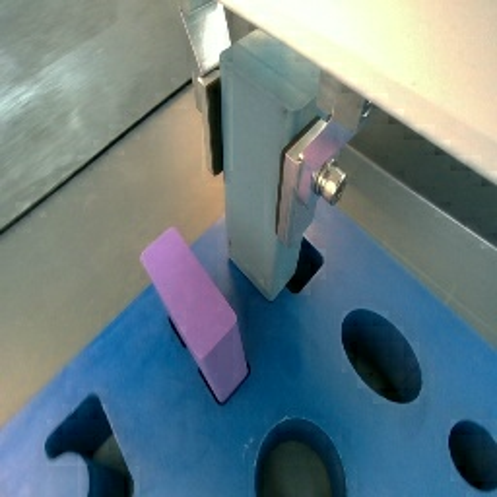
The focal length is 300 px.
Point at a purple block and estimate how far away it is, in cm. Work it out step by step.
Pixel: (197, 311)
Endpoints: (175, 327), (225, 299)
Apparent size = √((225 - 175)² + (327 - 299)²) = 57 px
Real size ≈ 2.4 cm
Depth = focal length · real size / apparent size = 300 · 2.4 / 57 = 12.6 cm
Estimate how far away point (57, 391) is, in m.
0.18
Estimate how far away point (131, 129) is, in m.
0.36
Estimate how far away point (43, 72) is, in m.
0.31
